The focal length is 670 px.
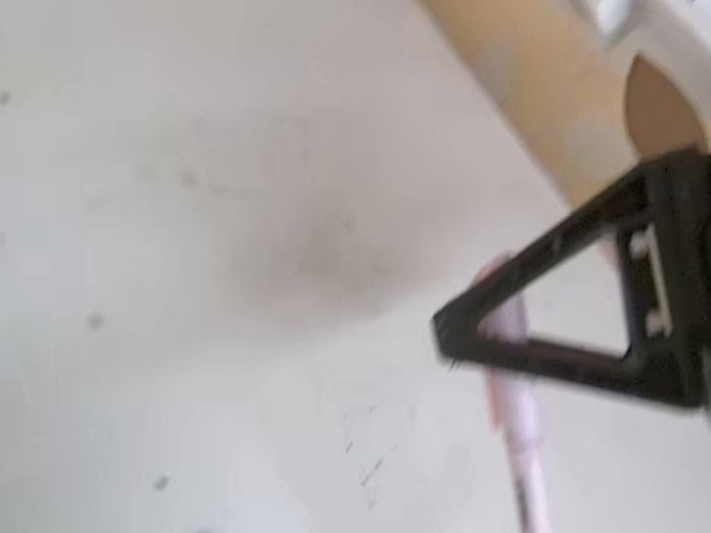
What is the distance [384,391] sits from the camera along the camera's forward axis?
0.331 meters

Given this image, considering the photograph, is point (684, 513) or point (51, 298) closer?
point (51, 298)

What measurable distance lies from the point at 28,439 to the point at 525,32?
1.741ft

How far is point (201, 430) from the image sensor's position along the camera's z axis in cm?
26.8

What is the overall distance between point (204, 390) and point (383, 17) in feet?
1.213

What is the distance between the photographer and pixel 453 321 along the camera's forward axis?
210mm

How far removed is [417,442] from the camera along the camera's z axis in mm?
324

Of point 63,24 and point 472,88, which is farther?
point 472,88

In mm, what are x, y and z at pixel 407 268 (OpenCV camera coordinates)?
(32, 3, 395)

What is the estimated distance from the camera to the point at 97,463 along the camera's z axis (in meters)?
0.240

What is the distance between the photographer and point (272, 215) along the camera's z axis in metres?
0.360

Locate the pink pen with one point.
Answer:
(530, 513)

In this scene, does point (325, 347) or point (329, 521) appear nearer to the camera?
point (329, 521)

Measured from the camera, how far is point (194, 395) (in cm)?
27.6

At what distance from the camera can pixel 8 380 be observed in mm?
242

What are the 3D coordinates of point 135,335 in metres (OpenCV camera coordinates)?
(-0.088, 0.028, 0.277)

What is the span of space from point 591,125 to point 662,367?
1.523ft

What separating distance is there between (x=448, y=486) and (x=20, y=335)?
19.7 cm
